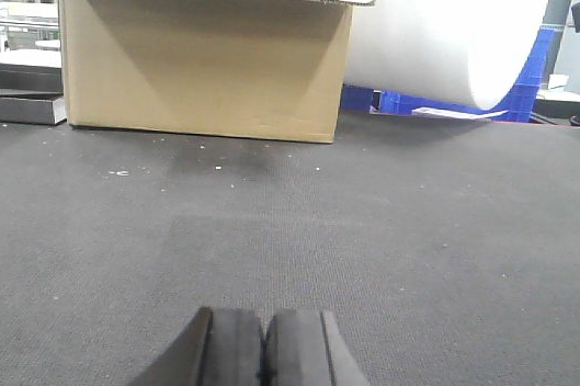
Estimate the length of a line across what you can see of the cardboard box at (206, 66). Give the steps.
True span ≈ 43.7 cm
Opposite edges: (64, 66), (344, 66)
Span in pixels = 344 − 64 = 280 px
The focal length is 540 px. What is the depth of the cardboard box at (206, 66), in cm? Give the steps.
Depth = focal length × true span ÷ span in pixels = 540 × 43.7 ÷ 280 = 84.3 cm
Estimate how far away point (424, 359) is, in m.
0.36
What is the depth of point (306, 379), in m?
0.09
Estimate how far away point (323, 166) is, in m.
0.79
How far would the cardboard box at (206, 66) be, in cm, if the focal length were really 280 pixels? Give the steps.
Depth = focal length × true span ÷ span in pixels = 280 × 43.7 ÷ 280 = 43.7 cm
